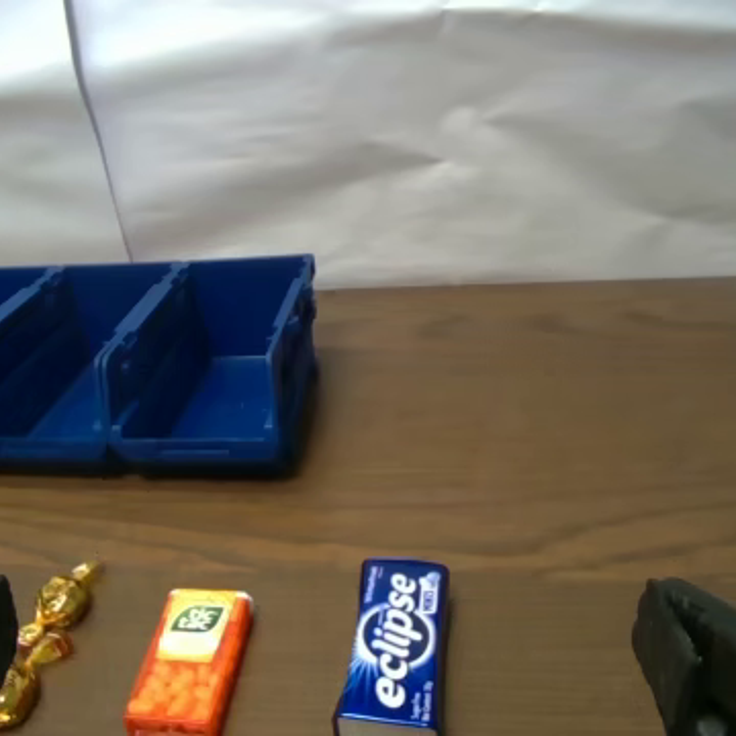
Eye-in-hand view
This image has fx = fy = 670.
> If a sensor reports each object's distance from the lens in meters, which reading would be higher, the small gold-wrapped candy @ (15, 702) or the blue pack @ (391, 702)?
The blue pack
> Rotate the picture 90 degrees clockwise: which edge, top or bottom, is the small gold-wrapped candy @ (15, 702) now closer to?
Top
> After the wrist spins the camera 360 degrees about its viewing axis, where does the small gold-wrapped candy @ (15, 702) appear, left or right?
Left
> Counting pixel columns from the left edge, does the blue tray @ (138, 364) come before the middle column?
Yes
